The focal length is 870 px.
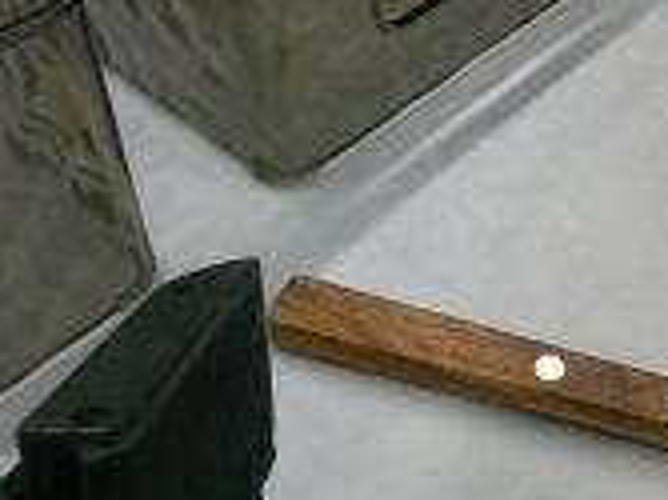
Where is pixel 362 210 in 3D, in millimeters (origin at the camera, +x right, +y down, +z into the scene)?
(8, -10, 223)

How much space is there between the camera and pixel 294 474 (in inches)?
6.95

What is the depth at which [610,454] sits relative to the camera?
17.4 cm

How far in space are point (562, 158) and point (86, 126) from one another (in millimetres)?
125

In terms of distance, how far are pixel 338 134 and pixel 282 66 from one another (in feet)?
0.10

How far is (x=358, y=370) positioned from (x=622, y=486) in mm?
61

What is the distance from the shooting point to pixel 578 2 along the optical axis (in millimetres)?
281

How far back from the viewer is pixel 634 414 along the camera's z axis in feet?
0.55

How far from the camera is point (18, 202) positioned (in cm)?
16.6

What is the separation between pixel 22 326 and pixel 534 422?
0.10 metres

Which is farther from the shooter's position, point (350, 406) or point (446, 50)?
point (446, 50)

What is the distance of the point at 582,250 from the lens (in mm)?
210

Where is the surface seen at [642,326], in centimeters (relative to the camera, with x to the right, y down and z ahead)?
(7.2, 1.8, 19.5)

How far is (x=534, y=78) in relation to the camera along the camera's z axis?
0.26 meters

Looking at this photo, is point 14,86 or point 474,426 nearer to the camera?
point 14,86

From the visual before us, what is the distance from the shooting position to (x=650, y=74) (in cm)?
25.6

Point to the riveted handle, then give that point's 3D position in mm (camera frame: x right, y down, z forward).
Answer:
(502, 366), at (35, 24, 177)

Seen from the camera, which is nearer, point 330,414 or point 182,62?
point 330,414
